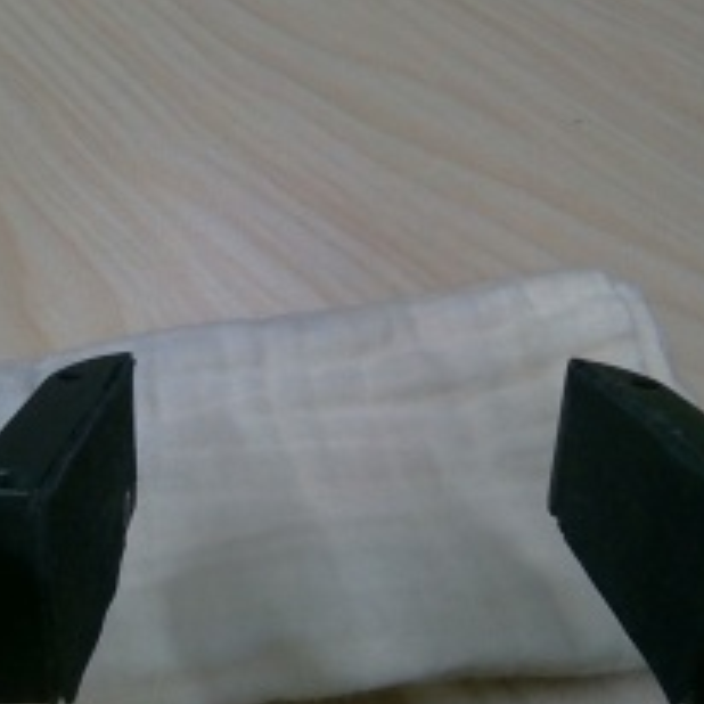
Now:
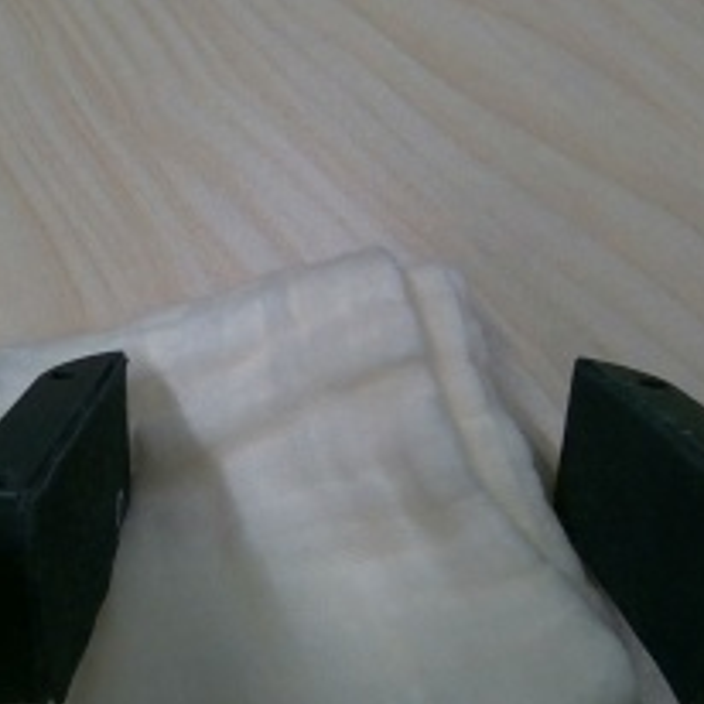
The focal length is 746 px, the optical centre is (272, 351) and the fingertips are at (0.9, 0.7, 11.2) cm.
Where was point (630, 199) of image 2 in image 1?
[502, 186]
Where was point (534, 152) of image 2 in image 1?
[431, 161]
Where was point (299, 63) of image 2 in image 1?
[249, 113]
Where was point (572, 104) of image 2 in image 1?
[452, 127]
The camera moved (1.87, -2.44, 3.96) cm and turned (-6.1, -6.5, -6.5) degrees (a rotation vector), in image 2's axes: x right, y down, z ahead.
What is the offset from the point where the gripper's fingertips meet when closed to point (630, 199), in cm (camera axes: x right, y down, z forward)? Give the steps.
Match in image 1: (502, 186)
Lens distortion: small
With the camera's turn undone = (502, 186) rotated by (6.1, 6.5, 6.5) degrees = (630, 125)
Parallax in y = 125 − 199 = -74 px
Pixels from centre = 125 − 351 = -226 px
Depth = (focal length × move down − pixels from centre × move ahead) / parallax = (746 × (-2.44) − (-226) × 3.96) / (-74) = (-1820.24 − (-894.96)) / (-74) = -925.28 / (-74) = 12.5 cm
Right of the camera = (x − centre x) × depth / focal length = (630 − 272) × 12.5 / 746 = 6.0 cm
Down from the camera = (y − centre y) × depth / focal length = (199 − 351) × 12.5 / 746 = -2.5 cm
Offset = (right, down, depth) − fingertips = (6.0, -2.5, 12.5) − (0.9, 0.7, 11.2) = (5.1, -3.2, 1.3) cm
Between the fingers? no
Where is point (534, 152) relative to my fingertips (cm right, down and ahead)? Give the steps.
Match in image 1: (431, 161)
Lens distortion: small
With the camera's turn undone = (431, 161) rotated by (6.1, 6.5, 6.5) degrees = (556, 92)
Parallax in y = 92 − 152 = -60 px
Pixels from centre = 92 − 351 = -259 px
Depth = (focal length × move down − pixels from centre × move ahead) / parallax = (746 × (-2.44) − (-259) × 3.96) / (-60) = (-1820.24 − (-1025.64)) / (-60) = -794.6 / (-60) = 13.2 cm
Right of the camera = (x − centre x) × depth / focal length = (534 − 272) × 13.2 / 746 = 4.6 cm
Down from the camera = (y − centre y) × depth / focal length = (152 − 351) × 13.2 / 746 = -3.5 cm
Offset = (right, down, depth) − fingertips = (4.6, -3.5, 13.2) − (0.9, 0.7, 11.2) = (3.7, -4.2, 2.0) cm
Between the fingers? no
